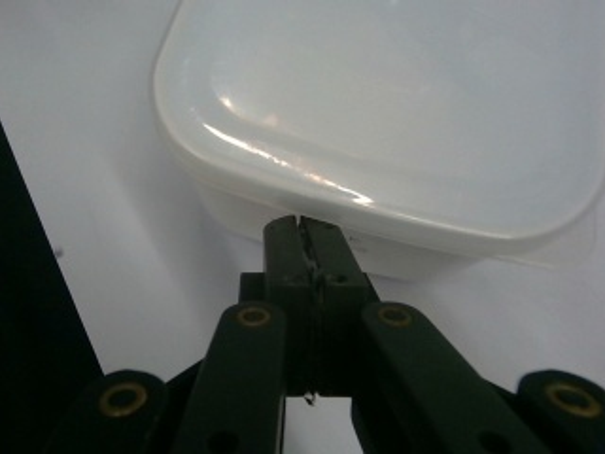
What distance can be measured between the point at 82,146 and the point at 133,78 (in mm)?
39

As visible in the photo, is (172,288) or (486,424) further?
(172,288)

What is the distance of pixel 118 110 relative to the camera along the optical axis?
0.562 ft

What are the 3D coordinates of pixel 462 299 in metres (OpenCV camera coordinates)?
(0.059, 0.027, 0.158)

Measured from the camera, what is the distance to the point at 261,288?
9.1cm

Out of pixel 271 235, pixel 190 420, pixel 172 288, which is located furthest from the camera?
pixel 172 288

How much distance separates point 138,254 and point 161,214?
18 mm

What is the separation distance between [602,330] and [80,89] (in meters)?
0.229

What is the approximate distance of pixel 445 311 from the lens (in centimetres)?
15.6

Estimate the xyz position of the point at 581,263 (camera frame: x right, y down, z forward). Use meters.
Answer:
(0.105, 0.014, 0.166)

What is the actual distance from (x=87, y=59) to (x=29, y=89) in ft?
0.095

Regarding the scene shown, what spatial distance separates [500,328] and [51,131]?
0.194 meters

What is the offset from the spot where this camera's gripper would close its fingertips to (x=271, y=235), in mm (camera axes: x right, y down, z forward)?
(-6, -4, -7)

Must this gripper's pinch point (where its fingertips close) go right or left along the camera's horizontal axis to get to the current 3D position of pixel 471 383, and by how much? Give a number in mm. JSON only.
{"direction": "right", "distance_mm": 24}

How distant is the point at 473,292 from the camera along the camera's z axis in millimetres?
159

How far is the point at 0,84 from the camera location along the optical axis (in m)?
0.170

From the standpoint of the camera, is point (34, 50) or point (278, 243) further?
point (34, 50)

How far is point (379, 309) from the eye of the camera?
75mm

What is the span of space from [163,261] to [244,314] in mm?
91

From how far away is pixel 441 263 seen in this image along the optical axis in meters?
0.161

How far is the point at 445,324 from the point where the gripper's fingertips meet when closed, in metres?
0.074

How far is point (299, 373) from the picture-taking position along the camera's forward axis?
0.079 metres

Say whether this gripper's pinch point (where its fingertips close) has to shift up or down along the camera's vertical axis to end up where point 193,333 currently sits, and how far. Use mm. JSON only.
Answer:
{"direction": "down", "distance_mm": 32}

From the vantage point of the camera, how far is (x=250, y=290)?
0.299 feet

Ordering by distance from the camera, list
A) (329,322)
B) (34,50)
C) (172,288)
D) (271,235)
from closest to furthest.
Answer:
1. (329,322)
2. (271,235)
3. (172,288)
4. (34,50)

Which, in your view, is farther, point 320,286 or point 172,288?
point 172,288

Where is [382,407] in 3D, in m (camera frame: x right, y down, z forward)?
(0.012, 0.028, 0.065)
